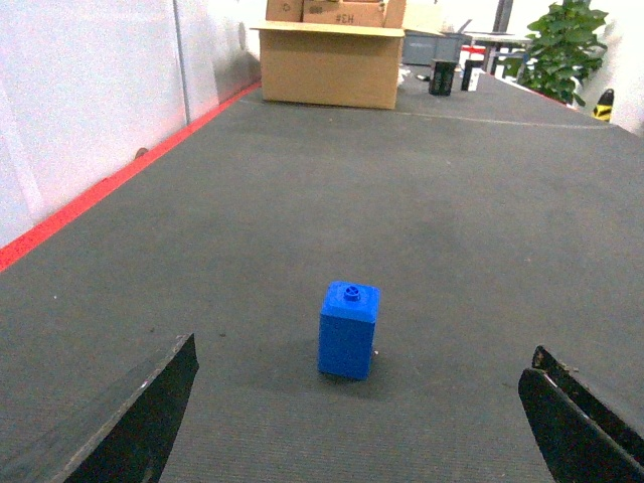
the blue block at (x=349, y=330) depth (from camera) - 33 cm
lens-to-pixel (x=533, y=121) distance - 135 cm
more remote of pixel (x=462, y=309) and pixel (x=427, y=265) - pixel (x=427, y=265)
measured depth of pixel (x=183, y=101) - 109 cm
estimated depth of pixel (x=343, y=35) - 127 cm
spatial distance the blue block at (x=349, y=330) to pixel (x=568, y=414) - 25 cm
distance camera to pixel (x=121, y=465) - 7 cm
